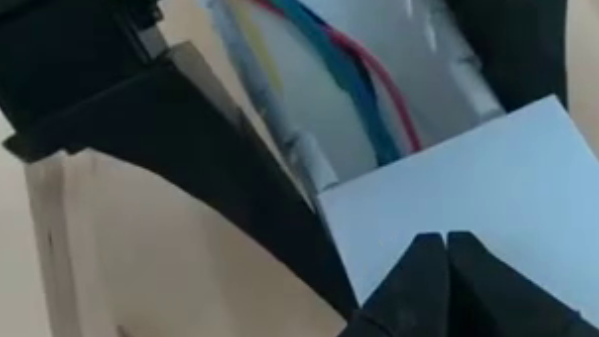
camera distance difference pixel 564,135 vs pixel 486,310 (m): 0.043
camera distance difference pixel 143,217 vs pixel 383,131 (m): 0.040
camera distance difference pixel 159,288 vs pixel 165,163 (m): 0.044
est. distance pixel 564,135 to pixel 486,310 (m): 0.057
